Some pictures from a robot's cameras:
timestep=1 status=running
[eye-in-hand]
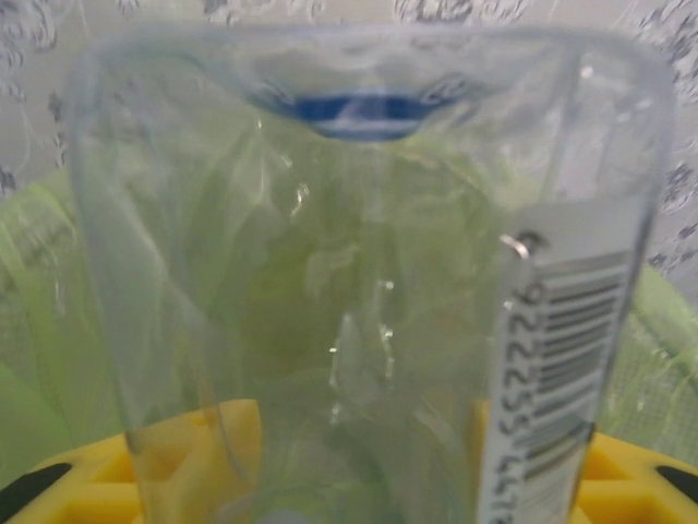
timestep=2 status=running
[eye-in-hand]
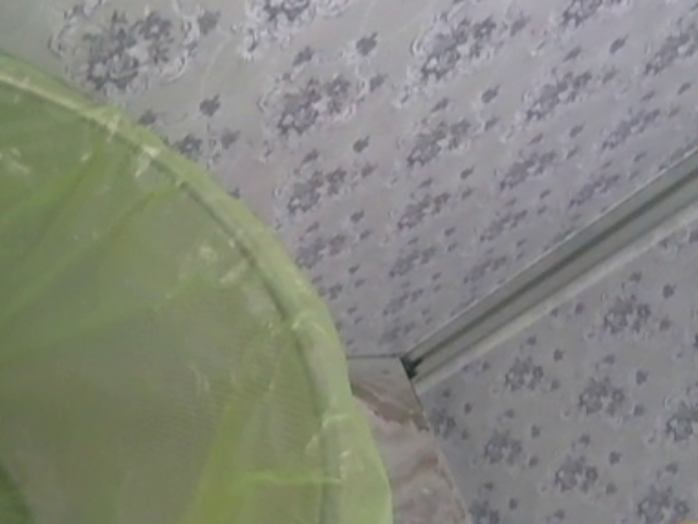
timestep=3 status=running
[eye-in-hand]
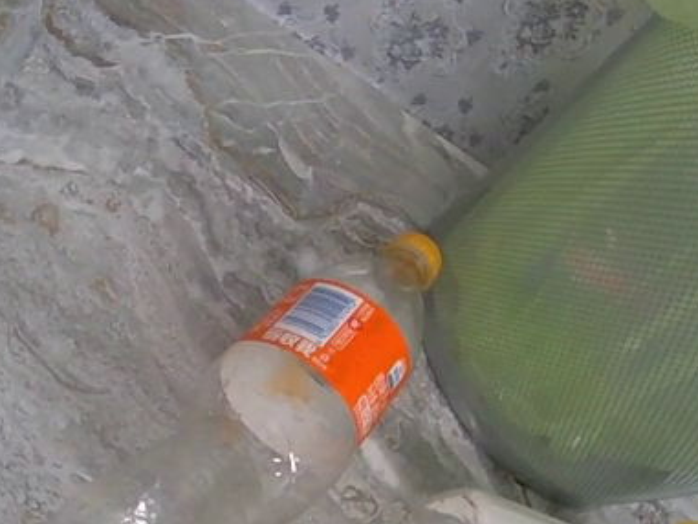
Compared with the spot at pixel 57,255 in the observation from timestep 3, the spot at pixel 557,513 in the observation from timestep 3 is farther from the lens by 97 millimeters.
